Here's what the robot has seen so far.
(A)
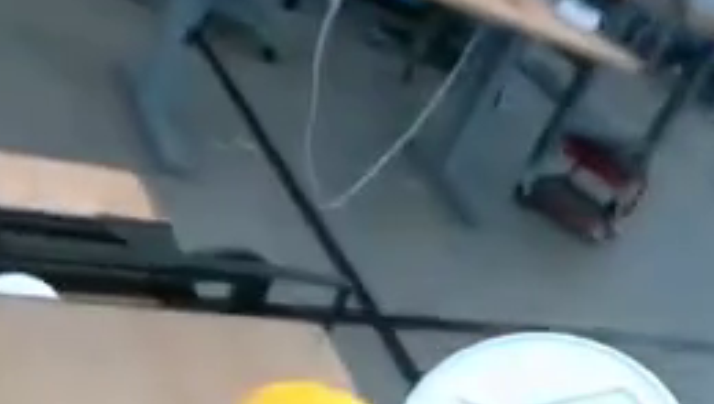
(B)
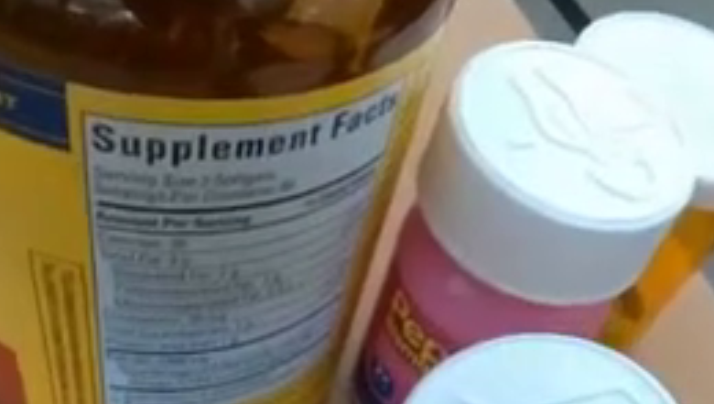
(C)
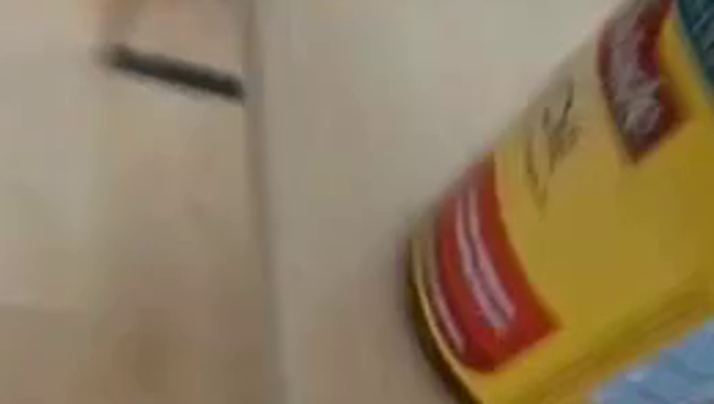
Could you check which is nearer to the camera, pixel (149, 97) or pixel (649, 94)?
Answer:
Pixel (649, 94)
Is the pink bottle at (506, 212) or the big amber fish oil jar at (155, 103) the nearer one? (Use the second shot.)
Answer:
The big amber fish oil jar
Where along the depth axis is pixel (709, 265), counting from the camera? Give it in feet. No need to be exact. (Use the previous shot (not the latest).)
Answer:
5 ft
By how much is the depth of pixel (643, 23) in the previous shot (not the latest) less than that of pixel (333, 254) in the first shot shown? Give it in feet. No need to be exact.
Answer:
8 ft
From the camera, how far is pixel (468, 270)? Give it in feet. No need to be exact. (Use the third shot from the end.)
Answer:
10 ft
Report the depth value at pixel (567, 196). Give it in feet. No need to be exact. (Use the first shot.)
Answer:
12 ft
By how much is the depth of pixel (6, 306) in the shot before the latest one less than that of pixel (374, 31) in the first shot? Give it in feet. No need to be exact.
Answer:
15 ft
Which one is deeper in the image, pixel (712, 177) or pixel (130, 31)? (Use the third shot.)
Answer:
Pixel (130, 31)
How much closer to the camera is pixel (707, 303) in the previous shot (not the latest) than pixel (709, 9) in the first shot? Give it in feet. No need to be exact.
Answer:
11 ft
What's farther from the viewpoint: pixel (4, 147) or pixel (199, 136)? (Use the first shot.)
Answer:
Pixel (199, 136)
